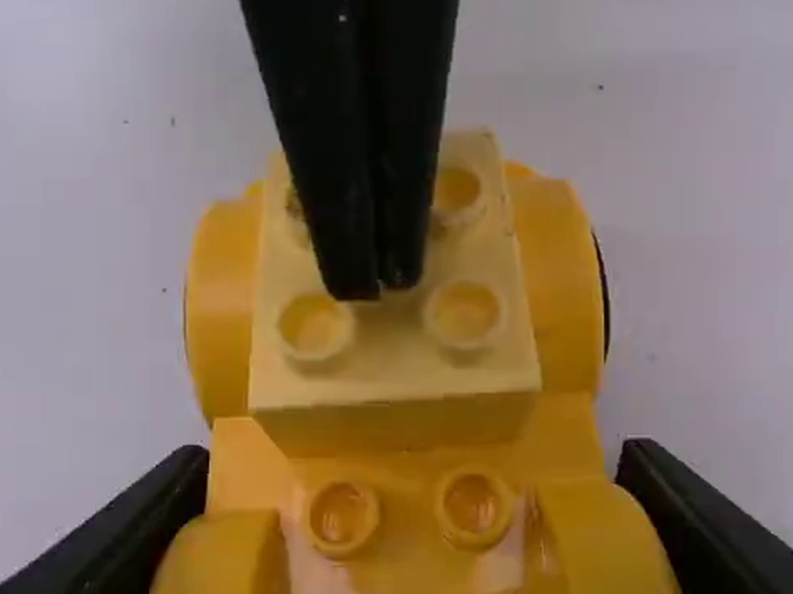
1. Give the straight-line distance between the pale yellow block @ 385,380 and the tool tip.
2.9 centimetres
